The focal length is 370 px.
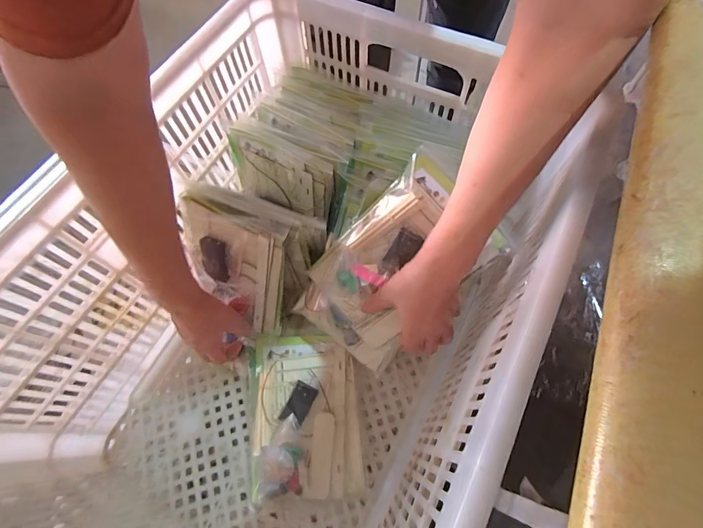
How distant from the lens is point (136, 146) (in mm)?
294

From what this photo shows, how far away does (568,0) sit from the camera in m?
0.24

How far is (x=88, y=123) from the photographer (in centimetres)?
25.9

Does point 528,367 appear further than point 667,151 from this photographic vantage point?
Yes

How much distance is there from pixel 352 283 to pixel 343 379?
0.489ft

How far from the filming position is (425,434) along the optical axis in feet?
1.36

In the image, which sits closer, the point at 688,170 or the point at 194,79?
the point at 688,170

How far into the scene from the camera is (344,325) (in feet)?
1.62

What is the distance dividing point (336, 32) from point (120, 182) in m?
0.30

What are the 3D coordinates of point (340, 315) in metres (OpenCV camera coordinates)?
(-0.014, 0.067, 0.489)

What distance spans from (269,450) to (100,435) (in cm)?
23.8

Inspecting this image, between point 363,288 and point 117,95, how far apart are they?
11.90 inches

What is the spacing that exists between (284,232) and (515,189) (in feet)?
0.76

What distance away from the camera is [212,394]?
547mm

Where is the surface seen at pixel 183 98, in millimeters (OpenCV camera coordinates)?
(-178, -176, 396)

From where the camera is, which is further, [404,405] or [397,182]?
[404,405]

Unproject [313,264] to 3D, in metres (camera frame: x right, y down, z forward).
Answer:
(-0.050, 0.000, 0.494)

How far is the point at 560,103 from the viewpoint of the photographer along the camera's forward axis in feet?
0.90

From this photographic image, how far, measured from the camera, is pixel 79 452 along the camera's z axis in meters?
0.49

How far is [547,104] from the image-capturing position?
0.28 m

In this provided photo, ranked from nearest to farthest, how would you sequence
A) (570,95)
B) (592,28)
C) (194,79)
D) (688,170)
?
(688,170) → (592,28) → (570,95) → (194,79)

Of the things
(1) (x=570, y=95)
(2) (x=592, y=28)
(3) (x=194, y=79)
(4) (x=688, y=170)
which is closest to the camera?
(4) (x=688, y=170)

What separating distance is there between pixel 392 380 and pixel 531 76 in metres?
0.42
